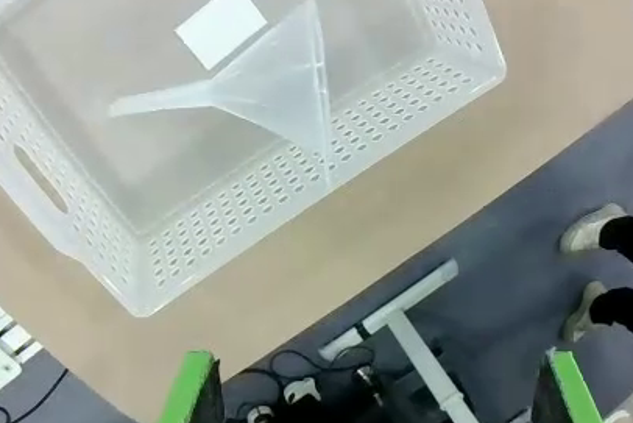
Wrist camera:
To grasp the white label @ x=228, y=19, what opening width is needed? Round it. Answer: 0.05 m
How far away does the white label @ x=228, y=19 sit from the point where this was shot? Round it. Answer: 0.35 m
